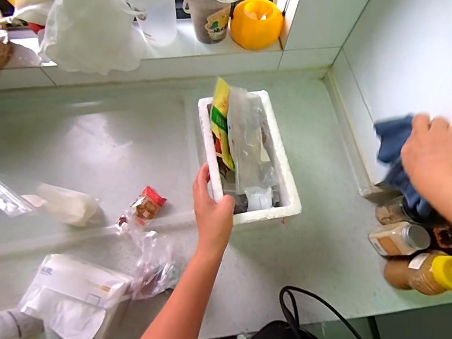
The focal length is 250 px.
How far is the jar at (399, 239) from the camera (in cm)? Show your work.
Edges: (372, 245), (428, 233)
Physical size ≈ 11.7 cm
Size in pixels = √((428 - 372)² + (245 - 233)²) = 57 px
Depth = focal length · physical size / size in pixels = 250 · 11.7 / 57 = 51.3 cm
